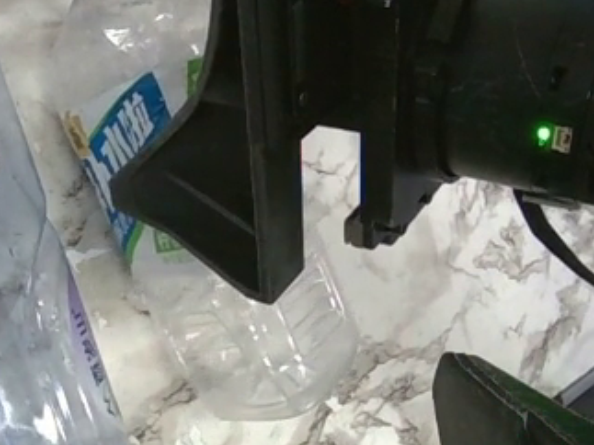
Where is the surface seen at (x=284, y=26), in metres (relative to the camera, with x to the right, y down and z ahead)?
(-0.003, -0.046, 0.190)

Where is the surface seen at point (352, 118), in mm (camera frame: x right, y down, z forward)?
(15, -29, 228)

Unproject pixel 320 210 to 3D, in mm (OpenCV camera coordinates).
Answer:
(11, -6, 412)

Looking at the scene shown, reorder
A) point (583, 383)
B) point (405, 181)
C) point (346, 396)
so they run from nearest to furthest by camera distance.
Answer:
point (405, 181), point (346, 396), point (583, 383)

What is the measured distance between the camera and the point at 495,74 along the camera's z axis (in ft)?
0.680

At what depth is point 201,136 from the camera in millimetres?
232

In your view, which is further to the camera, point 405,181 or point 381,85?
point 405,181

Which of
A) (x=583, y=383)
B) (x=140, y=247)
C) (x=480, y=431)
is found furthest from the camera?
(x=583, y=383)

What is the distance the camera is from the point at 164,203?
259mm

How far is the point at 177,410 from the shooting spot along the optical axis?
0.330m

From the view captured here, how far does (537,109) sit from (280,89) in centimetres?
6.4

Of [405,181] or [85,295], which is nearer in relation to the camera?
[405,181]

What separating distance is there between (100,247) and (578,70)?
0.189 m

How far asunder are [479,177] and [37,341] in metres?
0.136

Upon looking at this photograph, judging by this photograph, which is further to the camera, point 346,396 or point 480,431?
point 346,396

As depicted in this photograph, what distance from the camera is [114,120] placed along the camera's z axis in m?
0.276

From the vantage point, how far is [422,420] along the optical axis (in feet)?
1.502

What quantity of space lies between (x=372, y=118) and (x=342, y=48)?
0.020 metres

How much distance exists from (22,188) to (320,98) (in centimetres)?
10.1

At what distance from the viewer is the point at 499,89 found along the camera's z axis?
0.207 metres

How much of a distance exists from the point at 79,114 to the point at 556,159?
16.4 cm

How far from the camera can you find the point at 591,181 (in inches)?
8.16

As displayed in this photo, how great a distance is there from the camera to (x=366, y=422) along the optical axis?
421 mm
